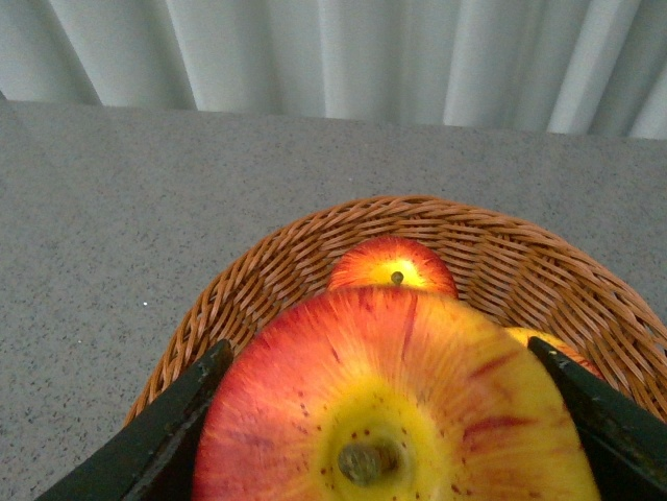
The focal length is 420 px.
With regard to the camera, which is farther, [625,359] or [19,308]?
[19,308]

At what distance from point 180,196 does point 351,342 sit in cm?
36.0

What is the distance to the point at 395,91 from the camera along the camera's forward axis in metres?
0.47

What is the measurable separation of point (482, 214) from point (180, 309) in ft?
0.70

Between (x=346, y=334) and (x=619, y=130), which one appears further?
(x=619, y=130)

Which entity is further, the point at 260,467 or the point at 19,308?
the point at 19,308

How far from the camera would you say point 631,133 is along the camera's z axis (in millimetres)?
426

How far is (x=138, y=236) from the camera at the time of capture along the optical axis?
357 mm

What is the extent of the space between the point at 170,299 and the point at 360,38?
309 mm

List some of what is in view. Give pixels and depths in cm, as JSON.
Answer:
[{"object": "apple basket", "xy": [261, 282], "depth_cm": 24.2}]

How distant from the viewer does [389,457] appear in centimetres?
6.6

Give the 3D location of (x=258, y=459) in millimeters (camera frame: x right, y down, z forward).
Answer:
(-12, 32, 64)

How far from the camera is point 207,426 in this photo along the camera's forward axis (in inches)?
2.79

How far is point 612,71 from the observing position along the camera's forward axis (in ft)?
1.28

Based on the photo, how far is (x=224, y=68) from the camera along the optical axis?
46.7cm

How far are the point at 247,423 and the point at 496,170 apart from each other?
0.38m

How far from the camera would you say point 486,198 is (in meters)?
0.36

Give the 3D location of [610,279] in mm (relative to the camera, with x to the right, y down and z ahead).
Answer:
(144, 12, 214)
